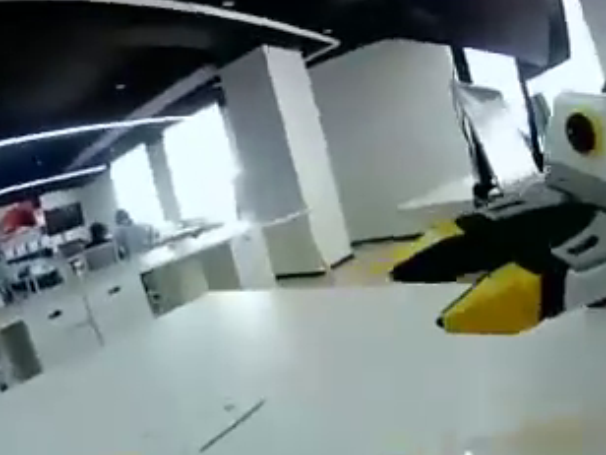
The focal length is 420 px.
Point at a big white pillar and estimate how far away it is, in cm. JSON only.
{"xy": [274, 115], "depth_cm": 422.4}
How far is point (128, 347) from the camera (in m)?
0.918
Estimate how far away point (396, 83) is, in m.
4.303
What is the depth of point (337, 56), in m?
4.625
